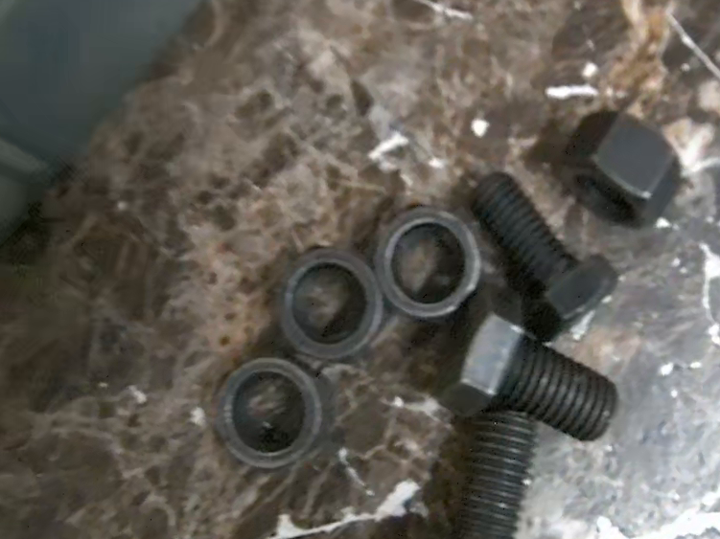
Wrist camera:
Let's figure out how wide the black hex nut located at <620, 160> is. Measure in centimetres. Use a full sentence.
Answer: To grasp the black hex nut located at <620, 160>, the gripper must open about 2 centimetres.
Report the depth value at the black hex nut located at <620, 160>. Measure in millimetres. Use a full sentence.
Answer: The depth of the black hex nut located at <620, 160> is 118 millimetres.
